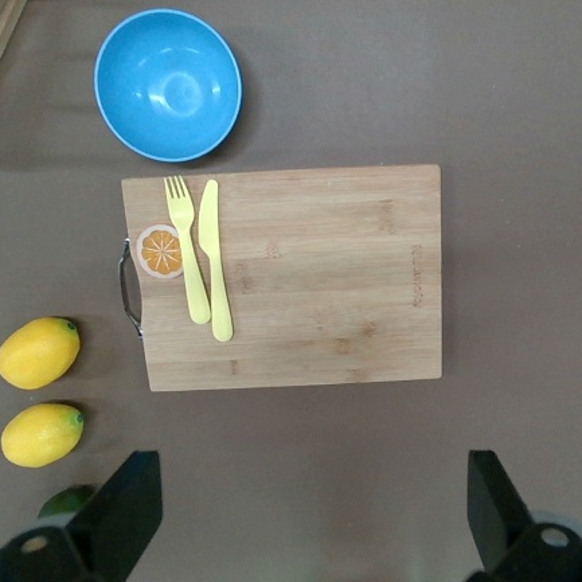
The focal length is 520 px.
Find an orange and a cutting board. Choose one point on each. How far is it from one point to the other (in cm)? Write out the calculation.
Orange: pixel (157, 249), depth ≈ 54.3 cm
Cutting board: pixel (331, 252), depth ≈ 55.2 cm
Difference in the image plane ≈ 18.1 cm
Depth difference = 55.2 − 54.3 = 0.9 cm
Straight-line distance = √(difference in the image plane² + depth difference²) = √(18.1² + 0.9²) = 18.1 cm
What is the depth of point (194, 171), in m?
0.54
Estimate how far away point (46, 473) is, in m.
0.61
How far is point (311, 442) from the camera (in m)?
0.61
